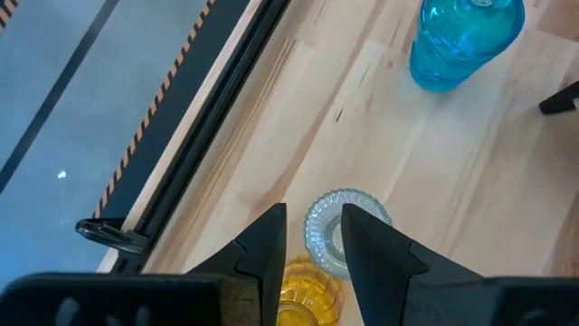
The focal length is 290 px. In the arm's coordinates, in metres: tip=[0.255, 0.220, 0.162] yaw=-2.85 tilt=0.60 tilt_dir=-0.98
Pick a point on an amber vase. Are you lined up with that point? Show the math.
Amber vase: at (301, 288)
Spot straight below the gripper: (340, 226)
Gap right in the picture ≈ -0.021 m
Gap up in the picture ≈ -0.040 m
Picture right, in the arm's axes = (cos(yaw), sin(yaw)) = (cos(-2.85), sin(-2.85)) = (-0.958, -0.287)
Picture up, in the arm's axes = (-sin(yaw), cos(yaw)) = (0.287, -0.958)
Move = gap right * picture right + gap up * picture up = -0.021 * (-0.958, -0.287) + (-0.040) * (0.287, -0.958) = (0.009, 0.044) m
Goal = tip + move = (0.255, 0.220) + (0.009, 0.044) = (0.264, 0.264) m
Distance to move = sqrt(0.009^2 + 0.044^2) = 0.045 m
Lined up (within 0.02 m)? 0.045 >= 0.02, so no
